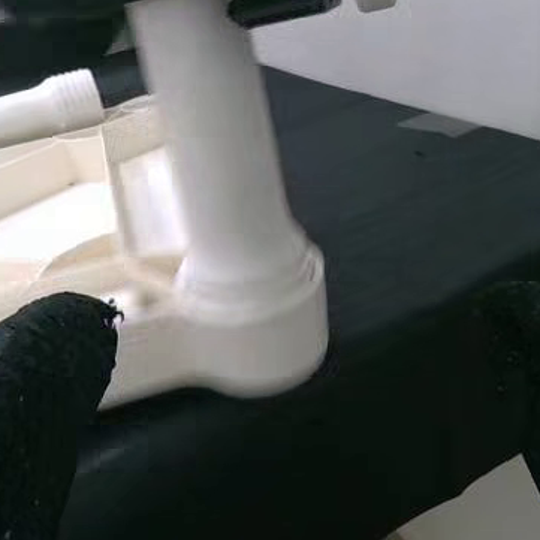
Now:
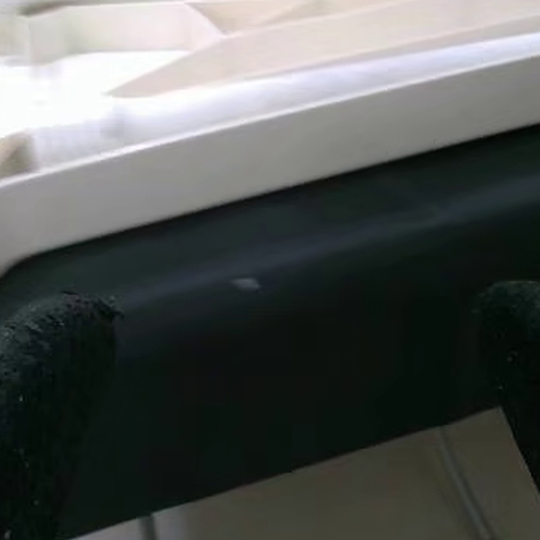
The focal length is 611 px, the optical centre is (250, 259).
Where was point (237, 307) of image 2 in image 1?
out of view
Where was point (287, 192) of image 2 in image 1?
out of view
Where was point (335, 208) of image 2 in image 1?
out of view
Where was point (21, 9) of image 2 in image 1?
out of view
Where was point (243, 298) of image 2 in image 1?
out of view
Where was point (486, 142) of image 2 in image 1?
out of view
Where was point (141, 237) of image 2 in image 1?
out of view
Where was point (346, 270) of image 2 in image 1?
out of view
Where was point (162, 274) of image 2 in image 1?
out of view
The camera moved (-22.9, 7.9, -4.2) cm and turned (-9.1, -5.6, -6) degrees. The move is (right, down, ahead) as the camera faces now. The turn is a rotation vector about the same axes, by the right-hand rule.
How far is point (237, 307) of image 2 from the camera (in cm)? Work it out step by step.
In image 1: out of view, so can't triangulate
Depth ≈ 23.5 cm
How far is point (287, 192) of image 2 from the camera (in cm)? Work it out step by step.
In image 1: out of view, so can't triangulate
Depth ≈ 27.5 cm
